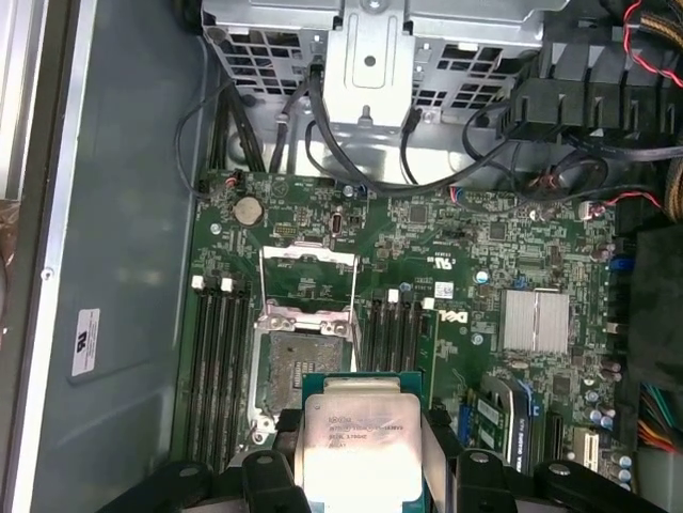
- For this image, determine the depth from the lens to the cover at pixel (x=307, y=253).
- 12 in
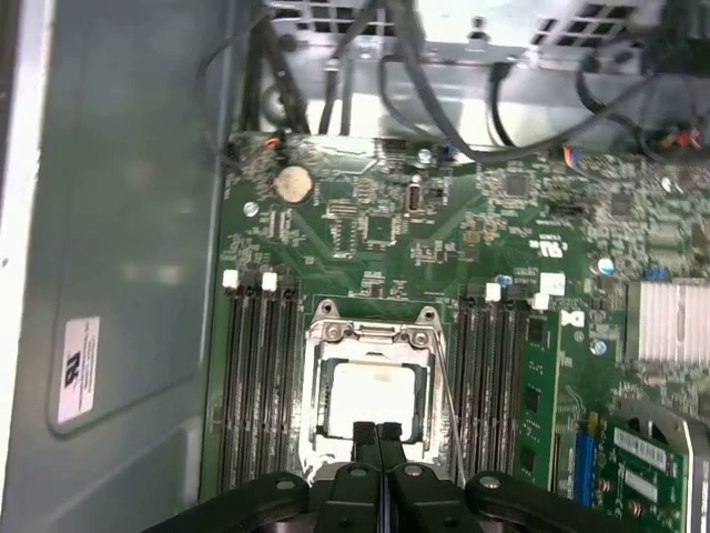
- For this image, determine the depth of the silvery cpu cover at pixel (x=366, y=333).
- 9 in
